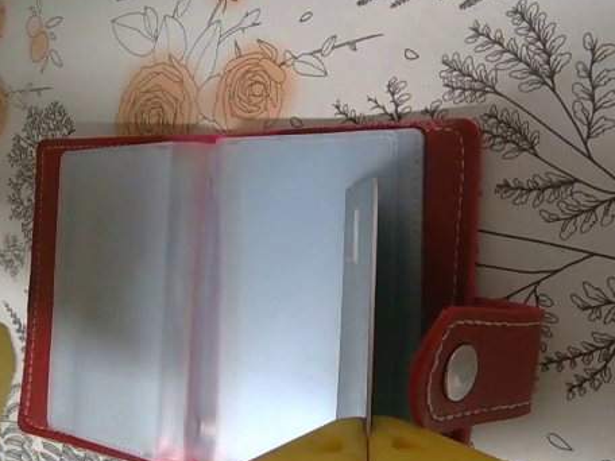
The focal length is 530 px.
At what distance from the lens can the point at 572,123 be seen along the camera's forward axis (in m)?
0.110

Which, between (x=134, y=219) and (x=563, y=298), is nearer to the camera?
(x=563, y=298)

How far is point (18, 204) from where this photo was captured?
0.231 meters

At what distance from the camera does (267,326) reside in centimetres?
14.3

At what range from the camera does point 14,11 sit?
23.6 centimetres

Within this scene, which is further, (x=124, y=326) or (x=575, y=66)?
(x=124, y=326)

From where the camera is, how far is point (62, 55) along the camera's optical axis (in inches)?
8.48

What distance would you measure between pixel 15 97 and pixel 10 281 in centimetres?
7.7

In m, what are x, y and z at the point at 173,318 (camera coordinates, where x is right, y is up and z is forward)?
(-0.039, -0.026, 0.159)

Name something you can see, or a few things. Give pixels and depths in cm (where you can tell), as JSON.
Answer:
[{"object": "card", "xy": [363, 297]}, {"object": "open red wallet", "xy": [112, 271], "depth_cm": 17.1}]

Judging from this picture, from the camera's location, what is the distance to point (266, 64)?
6.24 inches

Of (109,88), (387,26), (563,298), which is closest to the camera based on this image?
(563,298)

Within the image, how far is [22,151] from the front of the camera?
230 millimetres

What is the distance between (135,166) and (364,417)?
114 mm

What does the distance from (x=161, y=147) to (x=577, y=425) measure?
0.134 metres

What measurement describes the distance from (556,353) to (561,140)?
0.154 ft

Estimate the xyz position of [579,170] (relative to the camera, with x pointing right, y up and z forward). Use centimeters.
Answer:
(5.9, 1.3, 10.9)

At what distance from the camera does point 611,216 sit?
0.105m
